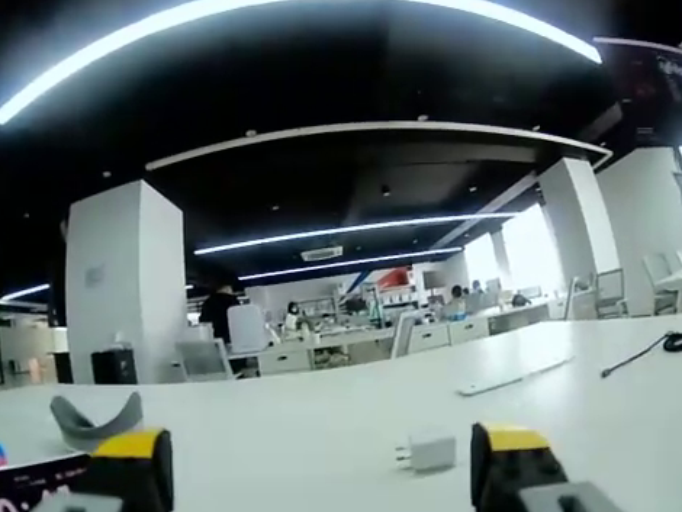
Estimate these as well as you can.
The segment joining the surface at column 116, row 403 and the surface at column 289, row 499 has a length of 2.5 feet.
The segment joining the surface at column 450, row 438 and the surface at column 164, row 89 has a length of 8.9 feet.
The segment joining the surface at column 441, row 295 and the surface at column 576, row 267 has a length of 7.9 feet.
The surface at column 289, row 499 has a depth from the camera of 0.7 feet.
